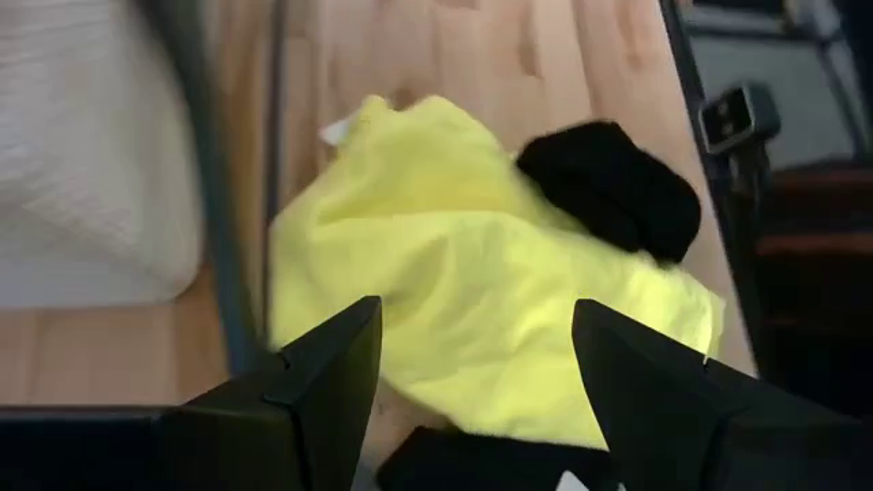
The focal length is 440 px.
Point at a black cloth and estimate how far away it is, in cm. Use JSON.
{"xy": [615, 184], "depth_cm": 27.7}
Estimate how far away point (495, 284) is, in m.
0.233
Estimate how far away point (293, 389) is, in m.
0.062
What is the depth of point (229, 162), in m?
0.299
